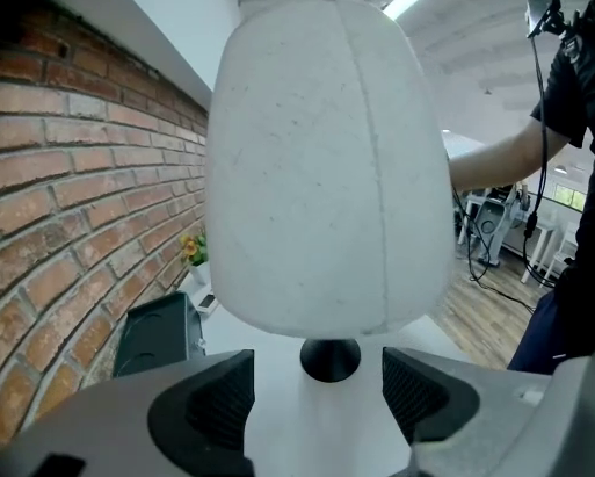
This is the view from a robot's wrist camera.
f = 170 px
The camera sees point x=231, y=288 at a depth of 9.1 centimetres.
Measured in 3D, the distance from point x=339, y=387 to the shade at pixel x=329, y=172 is 27.4 centimetres.
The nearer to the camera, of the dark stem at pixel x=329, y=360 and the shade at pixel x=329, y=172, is the shade.
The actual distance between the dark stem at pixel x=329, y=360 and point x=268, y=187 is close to 25.7 centimetres.
